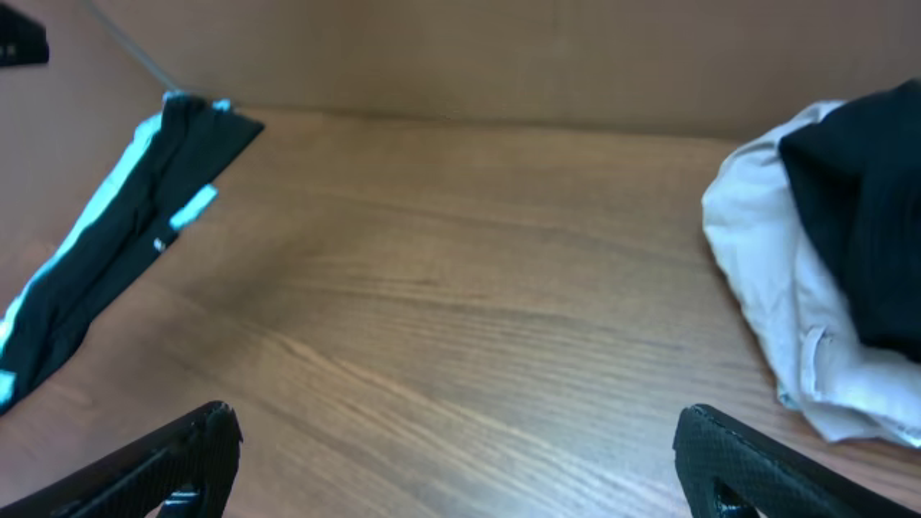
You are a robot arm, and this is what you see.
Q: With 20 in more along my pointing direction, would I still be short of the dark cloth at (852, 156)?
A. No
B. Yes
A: A
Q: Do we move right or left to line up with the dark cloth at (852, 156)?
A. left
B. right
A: B
